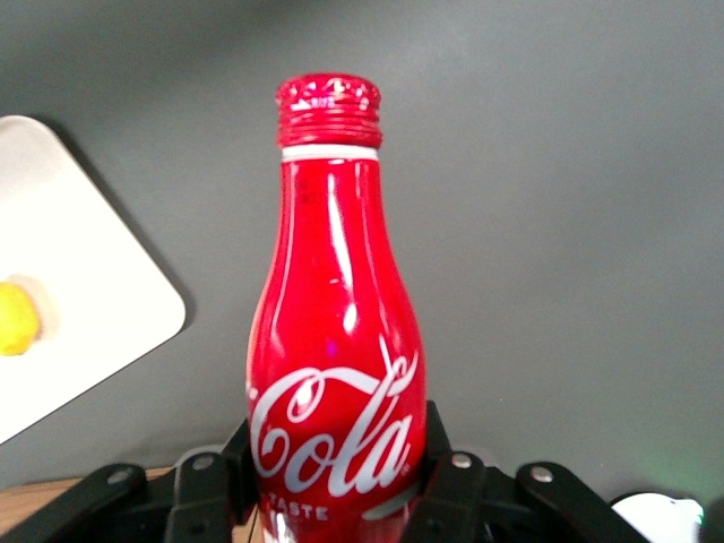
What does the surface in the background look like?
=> It is a plain, smooth grey surface.
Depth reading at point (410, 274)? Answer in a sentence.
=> The estimated depth of point (410, 274) from the camera is 50.0 cm.
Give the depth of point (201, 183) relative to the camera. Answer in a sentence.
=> Point (201, 183) has a depth from the camera of 46.0 cm.
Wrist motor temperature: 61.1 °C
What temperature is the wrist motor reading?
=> The wrist motor is reading 61.1 °C.
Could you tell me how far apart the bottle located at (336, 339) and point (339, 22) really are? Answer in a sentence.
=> In the real scene, the bottle located at (336, 339) and point (339, 22) are separated by 42.7 cm, point to point.
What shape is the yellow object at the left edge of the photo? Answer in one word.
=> Round
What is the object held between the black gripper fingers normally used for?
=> Holding a drink
